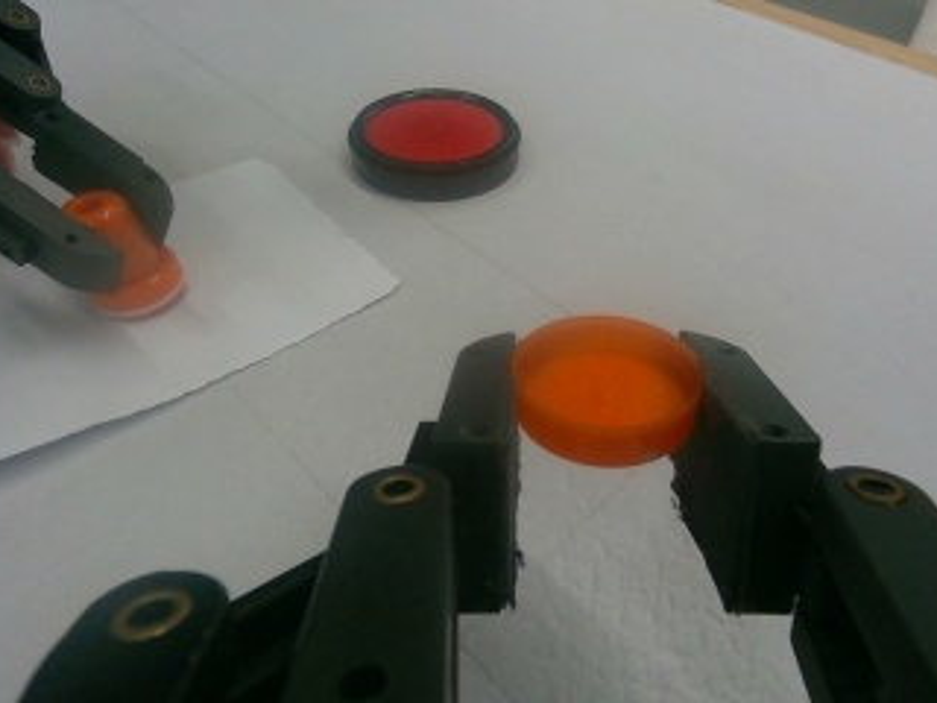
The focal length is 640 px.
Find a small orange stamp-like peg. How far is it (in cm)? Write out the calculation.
Position in the image: (147, 294)
Edges: (107, 190), (149, 316)
Size in the image = sqrt((149 - 107)**2 + (316 - 190)**2) = 133 px
Physical size ~ 3.7 cm
Depth = focal length * physical size / size in the image = 640 * 3.7 / 133 = 17.8 cm
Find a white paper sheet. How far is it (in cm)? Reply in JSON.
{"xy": [39, 370], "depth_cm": 17.5}
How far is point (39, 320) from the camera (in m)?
0.19
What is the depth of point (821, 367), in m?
0.19
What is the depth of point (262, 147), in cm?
26.3
